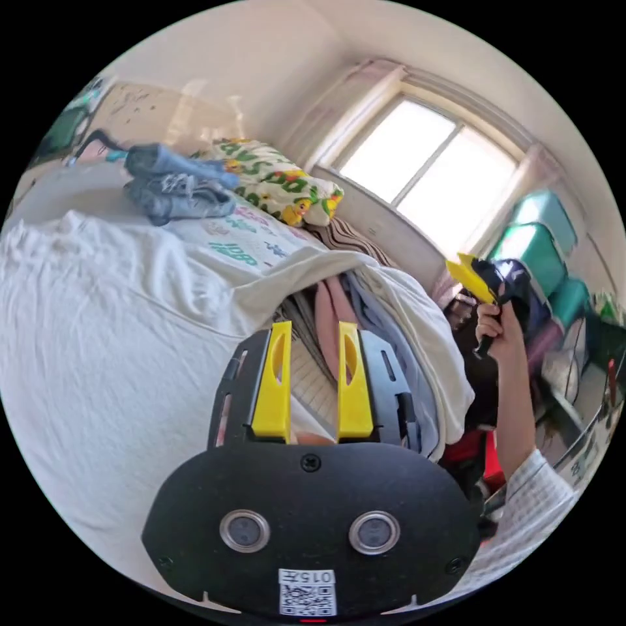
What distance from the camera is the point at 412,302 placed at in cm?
29.0

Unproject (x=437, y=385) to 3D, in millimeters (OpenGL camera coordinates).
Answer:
(170, -92, -210)

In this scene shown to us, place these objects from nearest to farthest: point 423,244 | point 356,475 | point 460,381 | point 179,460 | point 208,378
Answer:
point 356,475
point 179,460
point 208,378
point 460,381
point 423,244

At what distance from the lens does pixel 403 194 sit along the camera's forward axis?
4.117 feet

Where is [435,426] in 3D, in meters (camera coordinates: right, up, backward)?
(0.160, -0.142, -0.185)

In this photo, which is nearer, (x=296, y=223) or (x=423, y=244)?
(x=296, y=223)

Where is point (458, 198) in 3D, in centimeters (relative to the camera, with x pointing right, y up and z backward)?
(120.2, 101.3, -104.7)

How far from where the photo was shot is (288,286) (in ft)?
0.82

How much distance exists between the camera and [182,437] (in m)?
0.09

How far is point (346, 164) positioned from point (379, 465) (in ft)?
6.80

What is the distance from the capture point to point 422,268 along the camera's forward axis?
120.3 cm

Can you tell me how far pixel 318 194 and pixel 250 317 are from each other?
0.97 meters

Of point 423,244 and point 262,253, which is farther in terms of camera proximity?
point 423,244

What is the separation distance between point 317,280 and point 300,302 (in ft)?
0.16

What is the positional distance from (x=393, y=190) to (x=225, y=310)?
1.76 metres

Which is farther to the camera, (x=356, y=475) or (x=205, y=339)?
(x=205, y=339)

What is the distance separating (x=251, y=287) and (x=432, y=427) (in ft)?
1.01

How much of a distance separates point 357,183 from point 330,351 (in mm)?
1611

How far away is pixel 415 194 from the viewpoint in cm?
121.7

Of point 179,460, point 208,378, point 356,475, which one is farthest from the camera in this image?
point 208,378

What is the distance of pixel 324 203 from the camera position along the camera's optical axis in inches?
37.54

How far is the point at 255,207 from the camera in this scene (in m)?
0.79

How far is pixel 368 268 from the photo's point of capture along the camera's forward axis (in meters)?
0.30
